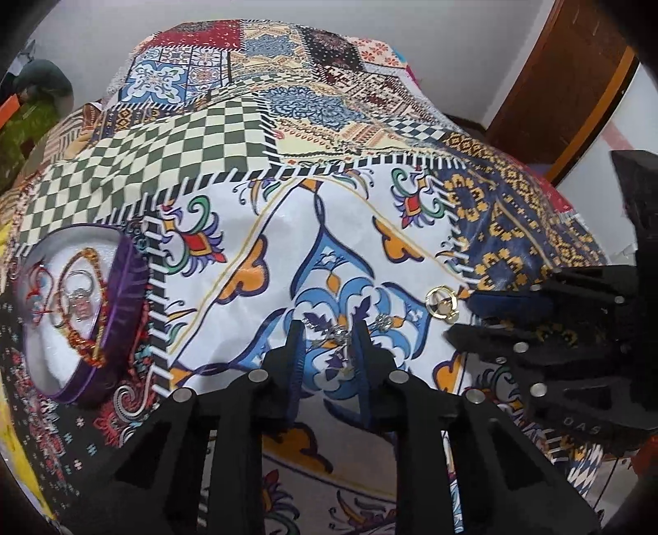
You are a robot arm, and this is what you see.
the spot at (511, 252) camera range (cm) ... 15.6
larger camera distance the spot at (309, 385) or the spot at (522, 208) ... spot at (522, 208)
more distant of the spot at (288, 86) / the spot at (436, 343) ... spot at (288, 86)
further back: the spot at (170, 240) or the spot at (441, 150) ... spot at (441, 150)
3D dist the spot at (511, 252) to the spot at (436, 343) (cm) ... 9.6
